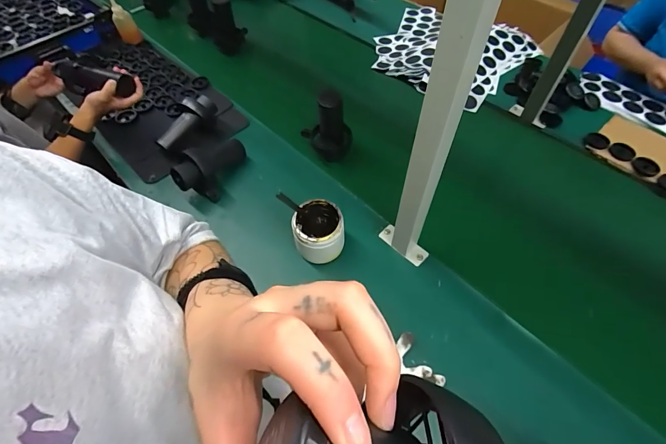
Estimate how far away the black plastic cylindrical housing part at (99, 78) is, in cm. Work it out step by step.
Edges: (53, 70), (136, 90)
Actual size ≈ 20.0 cm
Apparent size = √((136 - 53)² + (90 - 70)²) = 85 px
Focal length ≈ 350 px
Distance = focal length × actual size / apparent size = 350 × 20.0 / 85 = 82.4 cm
